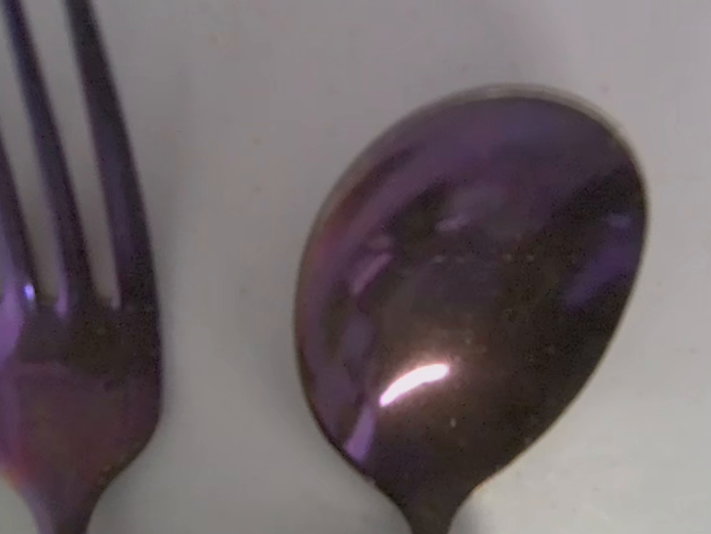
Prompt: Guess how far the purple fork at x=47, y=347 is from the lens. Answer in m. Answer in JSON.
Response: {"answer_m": 0.075}

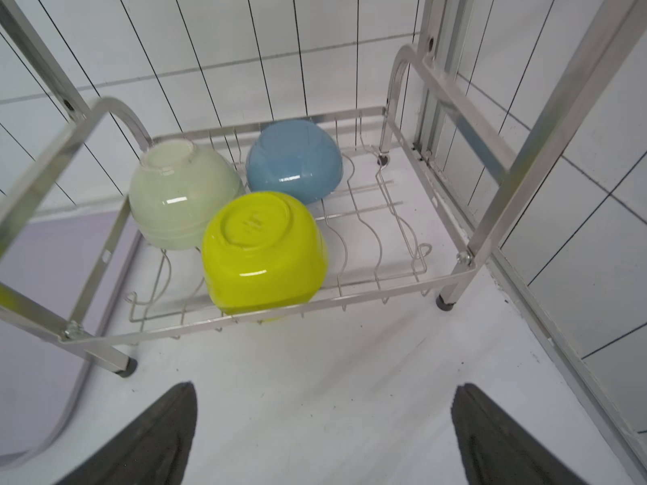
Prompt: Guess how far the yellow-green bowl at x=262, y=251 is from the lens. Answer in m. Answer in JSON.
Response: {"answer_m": 0.195}

